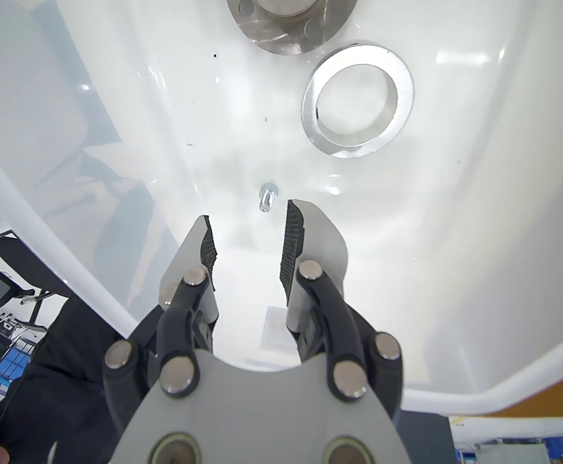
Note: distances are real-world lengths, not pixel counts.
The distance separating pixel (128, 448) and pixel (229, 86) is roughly 5.7 in.
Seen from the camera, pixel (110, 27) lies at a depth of 4.0 in.
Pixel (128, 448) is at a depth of 1.7 in.
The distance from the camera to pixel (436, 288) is 8.1 in.
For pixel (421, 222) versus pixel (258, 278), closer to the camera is pixel (421, 222).
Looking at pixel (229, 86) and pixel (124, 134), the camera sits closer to pixel (229, 86).
